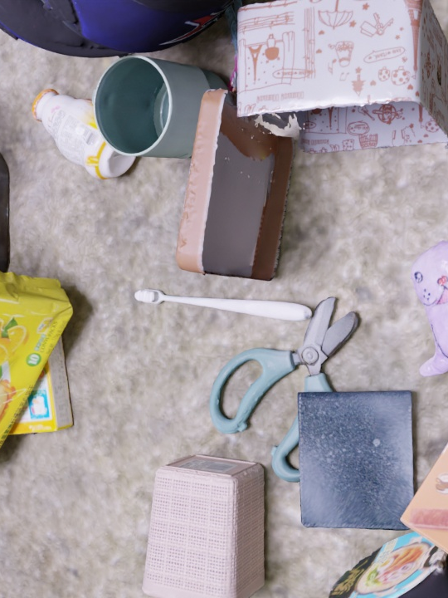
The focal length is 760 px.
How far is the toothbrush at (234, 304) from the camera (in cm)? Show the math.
Edges: (134, 294), (312, 313)
True span across the view ≈ 16.5 cm
Span in the image = sqrt((312 - 134)^2 + (313 - 294)^2) = 179 px
Depth = focal length * true span / span in the image = 760 * 16.5 / 179 = 70.1 cm
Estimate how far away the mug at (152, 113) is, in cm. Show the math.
Edges: (96, 88), (227, 88)
True span across the view ≈ 11.6 cm
Span in the image = 227 - 96 = 131 px
Depth = focal length * true span / span in the image = 760 * 11.6 / 131 = 67.3 cm
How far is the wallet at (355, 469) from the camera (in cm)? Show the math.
Edges: (355, 391), (355, 528)
True span across the view ≈ 11.6 cm
Span in the image = 528 - 391 = 137 px
Depth = focal length * true span / span in the image = 760 * 11.6 / 137 = 64.4 cm
